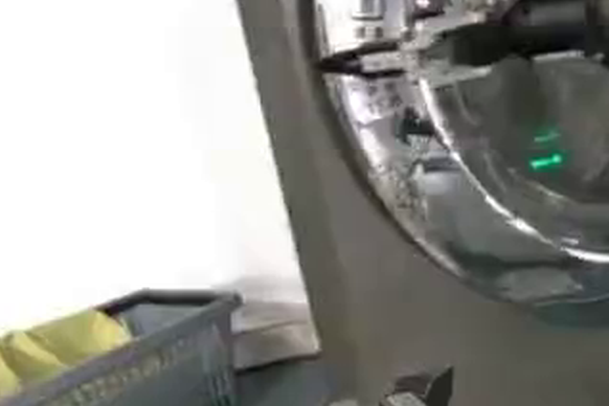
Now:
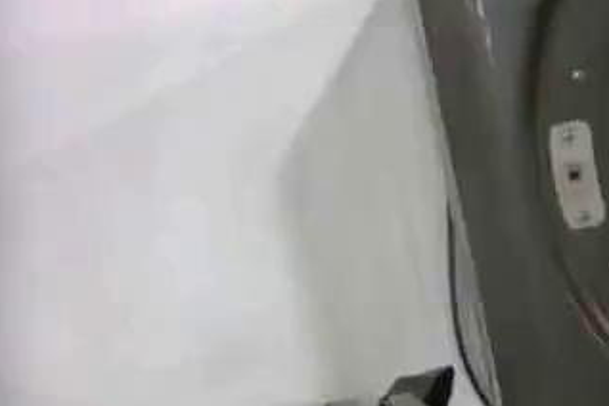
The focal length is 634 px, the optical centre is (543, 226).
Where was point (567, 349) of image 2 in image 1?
[347, 208]
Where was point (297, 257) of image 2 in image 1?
[188, 139]
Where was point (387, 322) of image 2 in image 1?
[279, 207]
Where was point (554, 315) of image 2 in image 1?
[334, 178]
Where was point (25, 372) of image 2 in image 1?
out of view
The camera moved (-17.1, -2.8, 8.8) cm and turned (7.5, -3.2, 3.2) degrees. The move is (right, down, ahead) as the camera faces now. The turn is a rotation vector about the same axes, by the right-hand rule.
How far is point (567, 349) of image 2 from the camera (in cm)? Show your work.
Same point in image 1: (347, 208)
Lens distortion: small
Without the rotation = (347, 208) rotated by (-7.5, 3.2, -3.2) degrees = (386, 301)
Parallax in x = 386 − 567 = -181 px
Pixels from centre = 386 − 543 = -157 px
Depth = (focal length × move right − pixels from centre × move ahead) ÷ parallax = (634 × (-17.1) − (-157) × 8.8) ÷ (-181) = (-10841.4 − (-1381.6)) ÷ (-181) = -9459.8 ÷ (-181) = 52.3 cm
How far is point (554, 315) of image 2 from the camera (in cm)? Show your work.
Same point in image 1: (334, 178)
Lens distortion: small
Without the rotation = (334, 178) rotated by (-7.5, 3.2, -3.2) degrees = (373, 272)
Parallax in x = 373 − 554 = -181 px
Pixels from centre = 373 − 543 = -170 px
Depth = (focal length × move right − pixels from centre × move ahead) ÷ parallax = (634 × (-17.1) − (-170) × 8.8) ÷ (-181) = (-10841.4 − (-1496)) ÷ (-181) = -9345.4 ÷ (-181) = 51.6 cm
